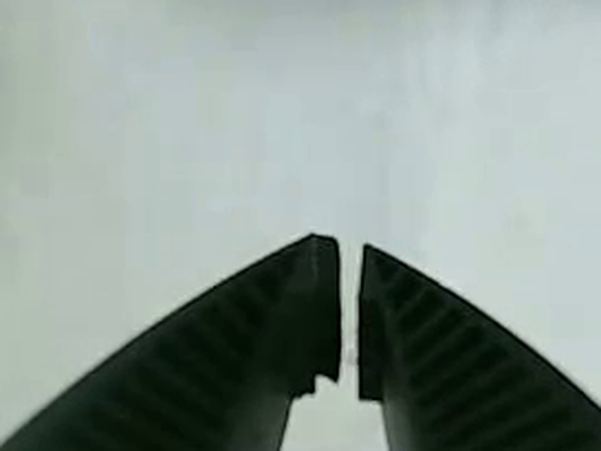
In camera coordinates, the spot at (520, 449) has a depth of 9.6 cm.
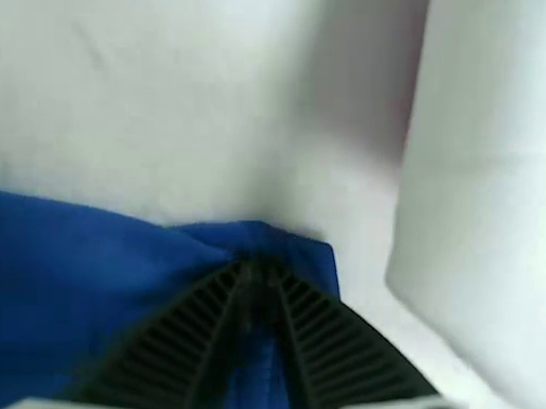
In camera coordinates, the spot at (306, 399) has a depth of 8.6 cm.
